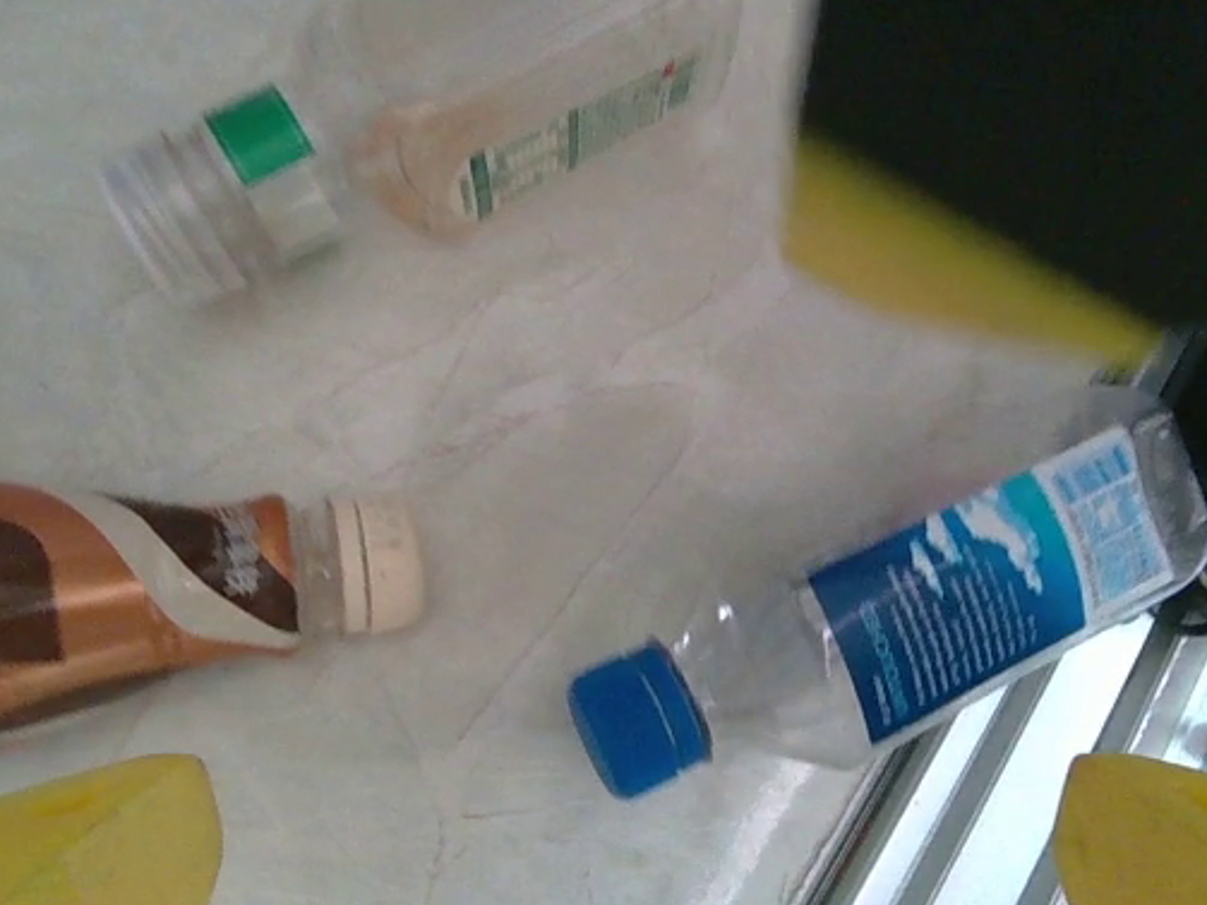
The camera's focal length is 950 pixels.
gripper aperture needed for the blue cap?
2.5cm
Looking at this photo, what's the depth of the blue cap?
20.5cm
